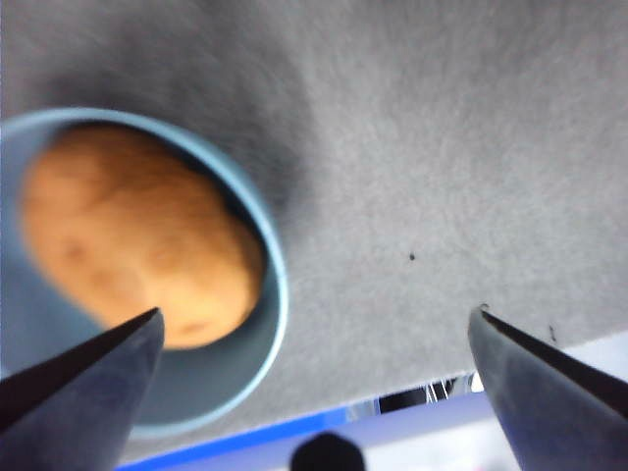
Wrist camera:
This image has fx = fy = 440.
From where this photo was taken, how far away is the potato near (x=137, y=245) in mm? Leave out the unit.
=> 139
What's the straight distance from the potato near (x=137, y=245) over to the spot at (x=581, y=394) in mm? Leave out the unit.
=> 123
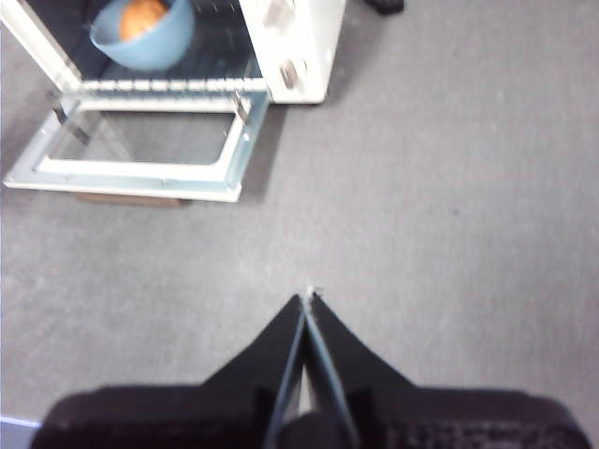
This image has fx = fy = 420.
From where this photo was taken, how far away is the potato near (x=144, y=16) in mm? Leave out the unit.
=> 465
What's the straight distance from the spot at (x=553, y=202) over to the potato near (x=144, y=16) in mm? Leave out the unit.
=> 472
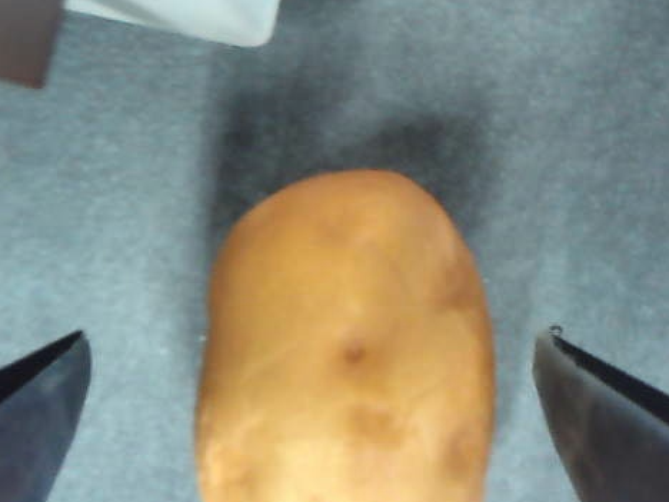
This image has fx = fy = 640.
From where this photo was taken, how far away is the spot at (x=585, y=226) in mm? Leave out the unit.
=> 157
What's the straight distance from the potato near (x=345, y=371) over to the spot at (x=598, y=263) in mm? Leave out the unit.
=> 84
